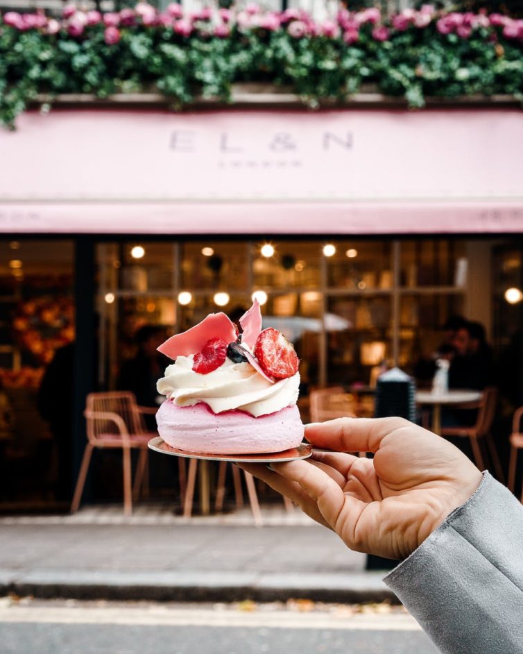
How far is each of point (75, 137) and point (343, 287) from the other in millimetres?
4582

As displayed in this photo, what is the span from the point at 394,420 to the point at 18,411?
11.0 metres

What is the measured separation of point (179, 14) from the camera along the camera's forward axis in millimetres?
8322

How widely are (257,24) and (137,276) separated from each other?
406cm

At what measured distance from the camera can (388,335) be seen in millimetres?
11398

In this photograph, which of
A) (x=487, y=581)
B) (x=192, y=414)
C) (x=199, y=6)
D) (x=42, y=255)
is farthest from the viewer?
(x=42, y=255)

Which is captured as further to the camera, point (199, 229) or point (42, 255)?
point (42, 255)

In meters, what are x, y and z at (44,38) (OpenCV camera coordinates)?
(-2.31, -3.06, 8.34)

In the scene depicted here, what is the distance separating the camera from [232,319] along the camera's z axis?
984 cm

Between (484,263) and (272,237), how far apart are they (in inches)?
184

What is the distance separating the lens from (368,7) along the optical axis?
29.0ft

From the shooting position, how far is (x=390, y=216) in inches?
286

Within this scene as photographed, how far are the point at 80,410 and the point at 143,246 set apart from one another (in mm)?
3204

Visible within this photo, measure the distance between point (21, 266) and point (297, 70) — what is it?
6.33m

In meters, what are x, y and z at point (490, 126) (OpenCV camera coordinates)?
(2.43, -2.13, 8.36)

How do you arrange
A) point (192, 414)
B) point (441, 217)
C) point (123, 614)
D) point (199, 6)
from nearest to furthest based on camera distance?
point (192, 414) → point (123, 614) → point (441, 217) → point (199, 6)

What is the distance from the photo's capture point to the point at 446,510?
60.8 inches

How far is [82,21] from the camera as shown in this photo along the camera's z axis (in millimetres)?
8276

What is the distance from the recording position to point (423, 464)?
1700mm

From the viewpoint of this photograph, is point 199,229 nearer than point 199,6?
Yes

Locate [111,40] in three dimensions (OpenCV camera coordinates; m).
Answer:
(-1.57, -2.99, 8.22)

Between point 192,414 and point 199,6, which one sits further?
point 199,6

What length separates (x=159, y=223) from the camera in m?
7.27
